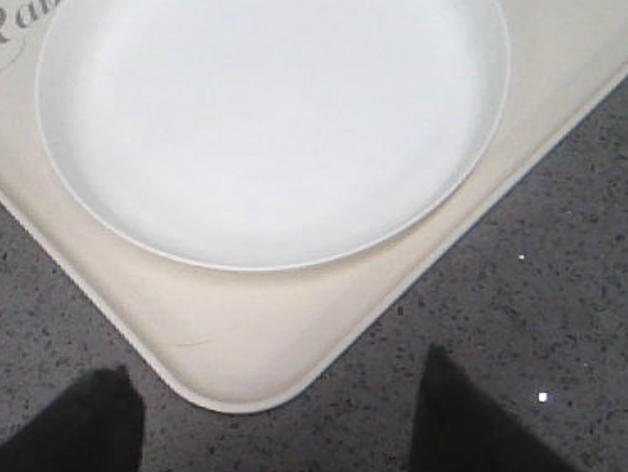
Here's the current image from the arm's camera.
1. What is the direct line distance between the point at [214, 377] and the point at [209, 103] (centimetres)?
roughly 11.6 centimetres
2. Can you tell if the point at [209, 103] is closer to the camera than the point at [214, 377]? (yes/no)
no
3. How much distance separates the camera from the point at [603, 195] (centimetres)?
roughly 30.8 centimetres
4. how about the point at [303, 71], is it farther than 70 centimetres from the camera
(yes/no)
no
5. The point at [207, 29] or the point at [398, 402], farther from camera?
the point at [207, 29]
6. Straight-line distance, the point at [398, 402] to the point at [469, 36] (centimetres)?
roughly 15.1 centimetres
